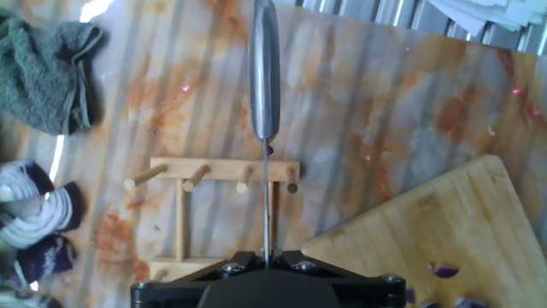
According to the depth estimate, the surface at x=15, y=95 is 36.4 centimetres from the camera.
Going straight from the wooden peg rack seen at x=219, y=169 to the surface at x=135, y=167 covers 9.0 centimetres.
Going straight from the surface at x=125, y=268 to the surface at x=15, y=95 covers 20.7 centimetres.
